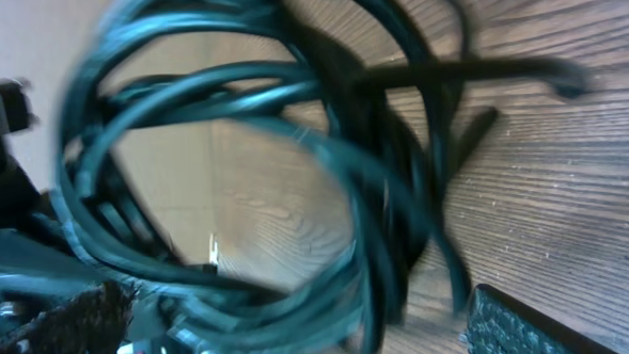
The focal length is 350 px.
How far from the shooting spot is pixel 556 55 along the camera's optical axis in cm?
17.8

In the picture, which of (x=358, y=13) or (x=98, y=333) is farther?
(x=358, y=13)

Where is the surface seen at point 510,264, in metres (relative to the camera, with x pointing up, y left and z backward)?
(-0.051, -0.114, -0.205)

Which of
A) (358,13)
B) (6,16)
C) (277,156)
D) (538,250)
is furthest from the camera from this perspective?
(6,16)

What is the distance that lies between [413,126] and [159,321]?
212 mm

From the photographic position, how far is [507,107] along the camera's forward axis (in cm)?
20.1

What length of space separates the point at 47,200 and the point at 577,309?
260 millimetres

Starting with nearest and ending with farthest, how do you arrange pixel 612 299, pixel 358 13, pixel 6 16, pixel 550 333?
pixel 550 333 → pixel 612 299 → pixel 358 13 → pixel 6 16

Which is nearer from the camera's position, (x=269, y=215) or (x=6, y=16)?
(x=269, y=215)

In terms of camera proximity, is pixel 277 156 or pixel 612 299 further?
pixel 277 156

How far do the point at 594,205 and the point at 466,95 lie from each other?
9.3 centimetres

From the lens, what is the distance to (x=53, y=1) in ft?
2.367

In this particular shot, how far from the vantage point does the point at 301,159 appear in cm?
43.6

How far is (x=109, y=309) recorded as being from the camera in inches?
3.24

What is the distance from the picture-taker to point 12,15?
2.268 feet

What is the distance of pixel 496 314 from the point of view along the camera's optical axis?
3.33 inches

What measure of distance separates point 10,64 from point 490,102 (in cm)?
91.1

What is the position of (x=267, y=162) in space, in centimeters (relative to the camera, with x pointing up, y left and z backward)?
(2.3, 7.4, -54.1)

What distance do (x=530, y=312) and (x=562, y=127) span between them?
0.456 feet

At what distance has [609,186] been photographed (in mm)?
163

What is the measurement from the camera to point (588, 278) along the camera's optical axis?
0.172 meters

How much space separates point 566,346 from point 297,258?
1.354ft

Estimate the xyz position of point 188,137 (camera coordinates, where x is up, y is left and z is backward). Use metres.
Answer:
(0.102, 0.319, -0.864)
